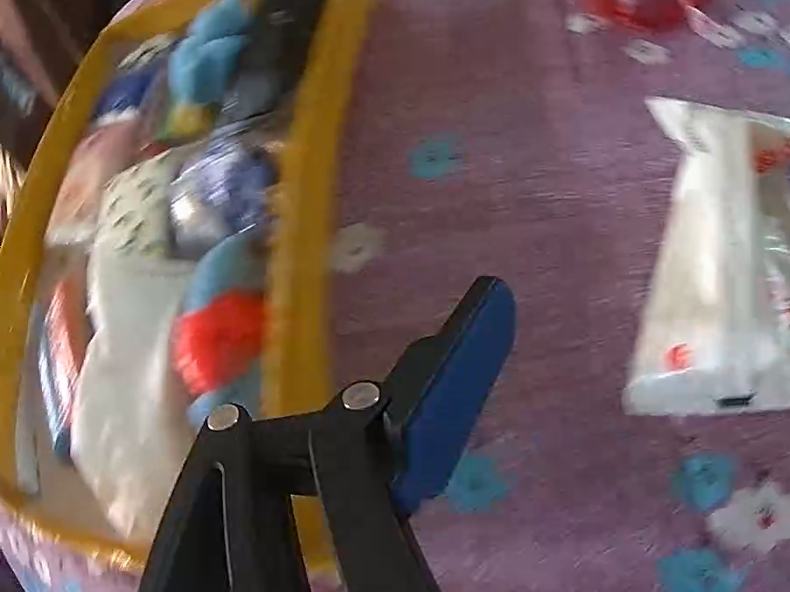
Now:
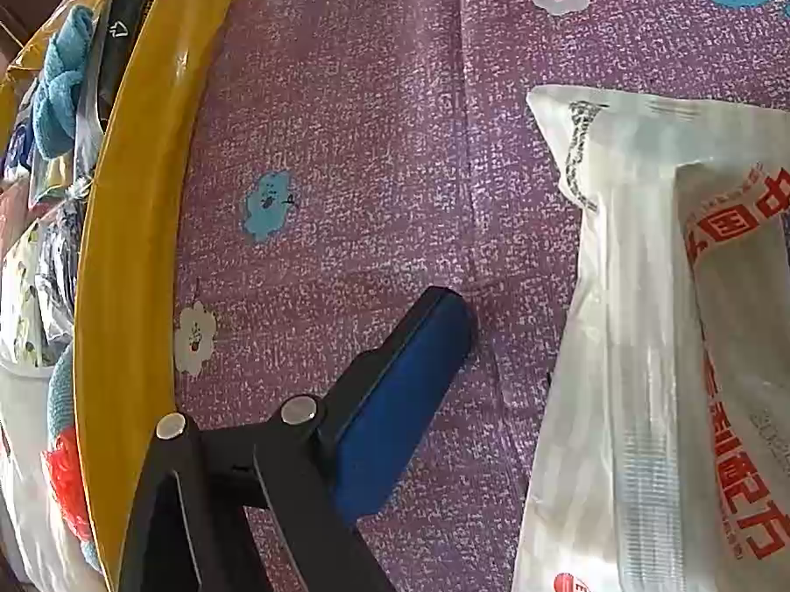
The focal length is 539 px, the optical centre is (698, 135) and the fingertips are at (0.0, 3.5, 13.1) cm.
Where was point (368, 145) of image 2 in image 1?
[520, 126]
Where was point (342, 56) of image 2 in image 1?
[487, 71]
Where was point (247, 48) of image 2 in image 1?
[394, 56]
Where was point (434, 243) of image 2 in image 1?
[579, 184]
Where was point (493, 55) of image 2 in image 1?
[604, 82]
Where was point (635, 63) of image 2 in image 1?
[698, 95]
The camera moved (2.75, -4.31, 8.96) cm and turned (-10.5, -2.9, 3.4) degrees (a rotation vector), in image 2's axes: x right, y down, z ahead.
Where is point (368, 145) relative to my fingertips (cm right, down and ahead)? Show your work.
Match in image 1: (520, 126)
Lens distortion: too large to triangulate
Depth by eye ≈ 13.2 cm
Right of the camera ≈ -9.3 cm
Down from the camera ≈ 0.3 cm
From the fingertips = (right, down, depth) - fingertips = (-9.3, 0.3, 13.2) - (0.0, 3.5, 13.1) = (-9.3, -3.2, 0.1) cm
Between the fingers? no
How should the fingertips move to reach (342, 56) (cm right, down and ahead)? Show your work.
Match in image 1: (487, 71)
Lens distortion: too large to triangulate
Depth by eye ≈ 15.0 cm
Right of the camera ≈ -11.9 cm
Down from the camera ≈ -2.6 cm
From the fingertips = (right, down, depth) - fingertips = (-11.9, -2.6, 15.0) - (0.0, 3.5, 13.1) = (-11.9, -6.1, 1.9) cm
Between the fingers? no
